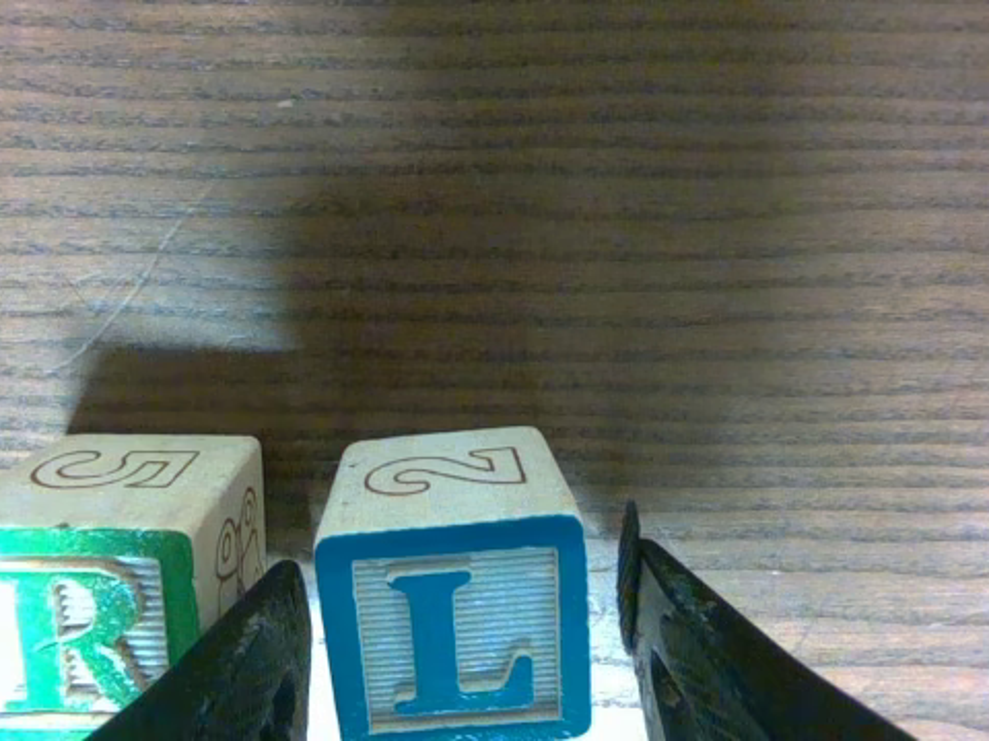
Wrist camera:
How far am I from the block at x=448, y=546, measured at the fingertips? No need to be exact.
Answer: About 1 in
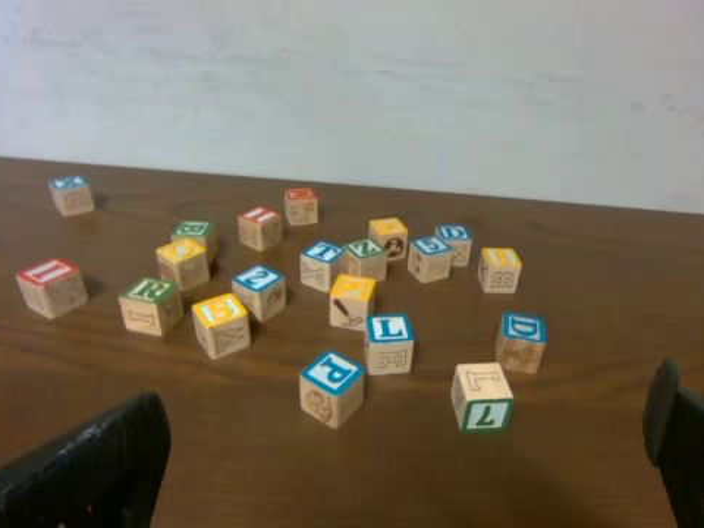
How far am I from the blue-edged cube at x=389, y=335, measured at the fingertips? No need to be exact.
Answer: About 9 in
